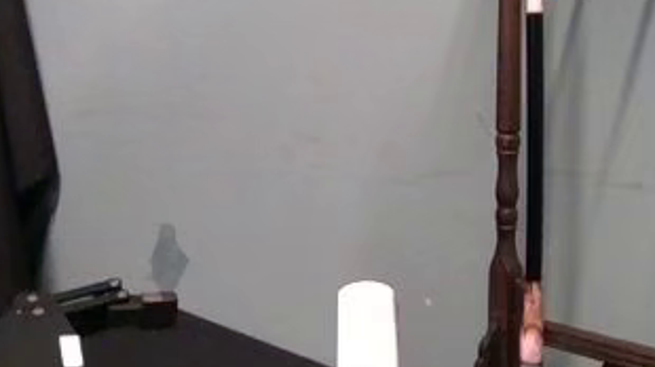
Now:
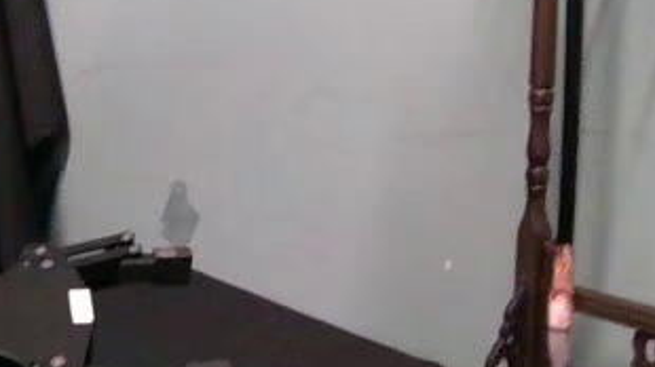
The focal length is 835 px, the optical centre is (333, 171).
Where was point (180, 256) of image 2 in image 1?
[166, 300]
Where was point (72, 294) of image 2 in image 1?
[63, 339]
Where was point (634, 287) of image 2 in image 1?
[602, 321]
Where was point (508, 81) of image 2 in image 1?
[479, 125]
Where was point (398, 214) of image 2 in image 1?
[378, 253]
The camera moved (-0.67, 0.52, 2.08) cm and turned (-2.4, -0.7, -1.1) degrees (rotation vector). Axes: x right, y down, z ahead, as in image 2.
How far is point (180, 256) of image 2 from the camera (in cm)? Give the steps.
Same point in image 1: (166, 300)
Lens distortion: small
With the camera's turn undone = (166, 300) rotated by (2.4, 0.7, 1.1) degrees = (175, 261)
Shift in x = 175 - 180 = -5 px, too small to triangulate
Depth by eye: about 38.4 cm
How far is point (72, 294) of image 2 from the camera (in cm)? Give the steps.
Same point in image 1: (63, 339)
Lens distortion: small
With the camera's turn undone = (63, 339) rotated by (2.4, 0.7, 1.1) degrees = (73, 297)
Shift in y = 297 - 294 = 3 px, too small to triangulate
Depth by eye: about 34.0 cm
